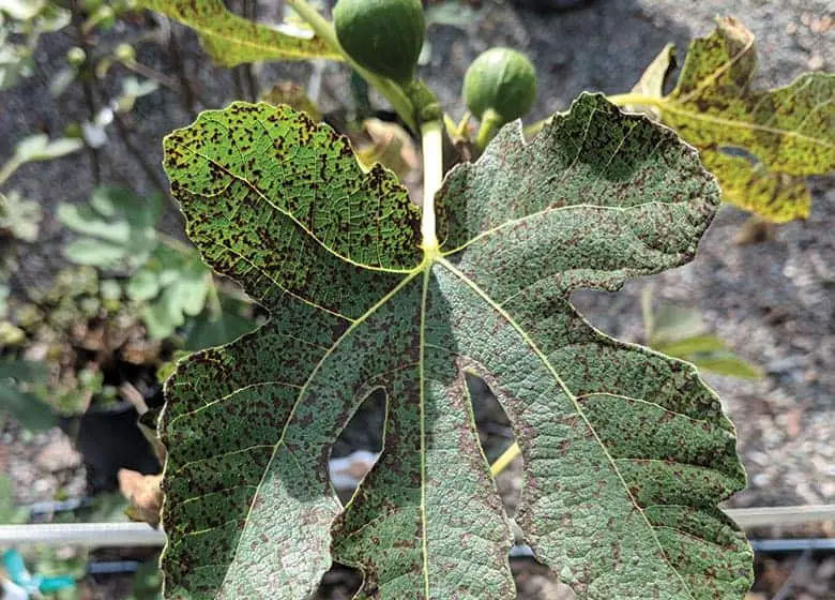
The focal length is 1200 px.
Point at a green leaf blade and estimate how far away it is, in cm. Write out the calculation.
Location: (582, 357)
Edges: (552, 125), (642, 597)
Size in the image = √((642 − 552)² + (597 − 125)²) = 481 px
Real size ≈ 13.7 cm
Depth = focal length × real size ÷ size in the image = 1200 × 13.7 ÷ 481 = 34.2 cm
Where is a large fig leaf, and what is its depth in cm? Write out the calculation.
Location: (421, 351)
Edges: (185, 360), (720, 411)
Size in the image = √((720 − 185)² + (411 − 360)²) = 537 px
Real size ≈ 15.3 cm
Depth = focal length × real size ÷ size in the image = 1200 × 15.3 ÷ 537 = 34.2 cm
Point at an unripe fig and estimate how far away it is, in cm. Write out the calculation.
Location: (500, 85)
Edges: (465, 101), (534, 69)
Size in the image = √((534 − 465)² + (101 − 69)²) = 76 px
Real size ≈ 2.8 cm
Depth = focal length × real size ÷ size in the image = 1200 × 2.8 ÷ 76 = 44.2 cm
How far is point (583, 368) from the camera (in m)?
0.346
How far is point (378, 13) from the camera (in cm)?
39.9
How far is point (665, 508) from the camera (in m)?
0.334
